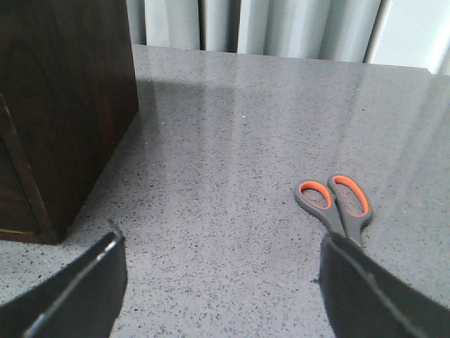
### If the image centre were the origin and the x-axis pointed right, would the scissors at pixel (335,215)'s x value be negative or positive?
positive

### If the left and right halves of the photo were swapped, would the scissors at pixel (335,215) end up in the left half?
yes

